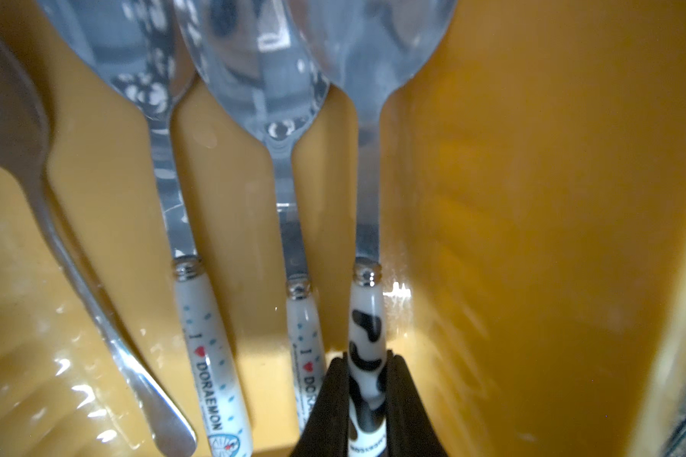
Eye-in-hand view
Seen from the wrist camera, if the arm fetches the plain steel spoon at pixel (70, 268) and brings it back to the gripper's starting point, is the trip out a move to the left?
Yes.
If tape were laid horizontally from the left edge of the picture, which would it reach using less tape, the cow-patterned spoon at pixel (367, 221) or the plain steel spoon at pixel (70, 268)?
The plain steel spoon.
